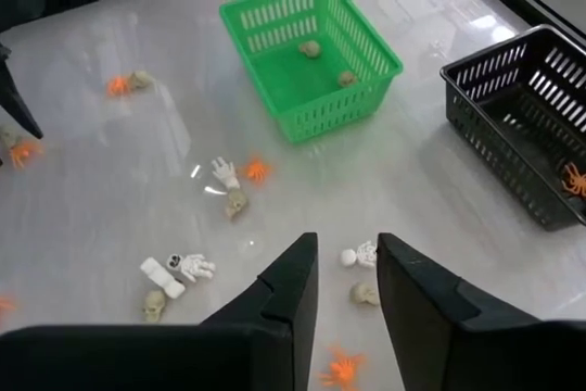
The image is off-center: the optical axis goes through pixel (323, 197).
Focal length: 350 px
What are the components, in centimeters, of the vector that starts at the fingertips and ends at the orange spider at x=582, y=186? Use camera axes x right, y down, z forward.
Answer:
(19.5, -2.4, 16.5)
